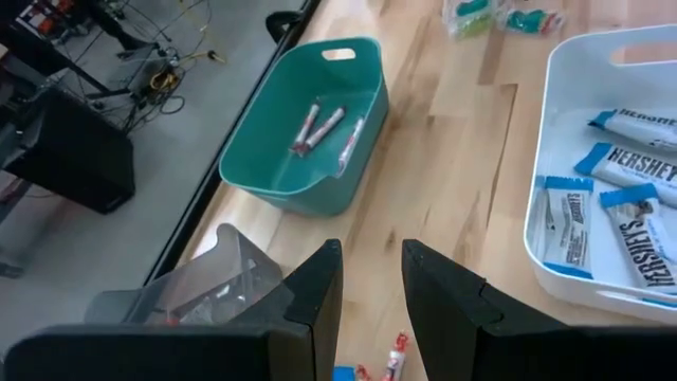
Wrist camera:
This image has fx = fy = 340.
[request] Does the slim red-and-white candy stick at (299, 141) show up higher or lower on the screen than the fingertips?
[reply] Higher.
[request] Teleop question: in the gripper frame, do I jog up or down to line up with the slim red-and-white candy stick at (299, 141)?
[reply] Down.
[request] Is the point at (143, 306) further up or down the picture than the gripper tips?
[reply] Down.
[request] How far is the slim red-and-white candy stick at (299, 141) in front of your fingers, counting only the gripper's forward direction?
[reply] 33.9 centimeters.
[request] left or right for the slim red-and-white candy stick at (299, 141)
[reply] Left.
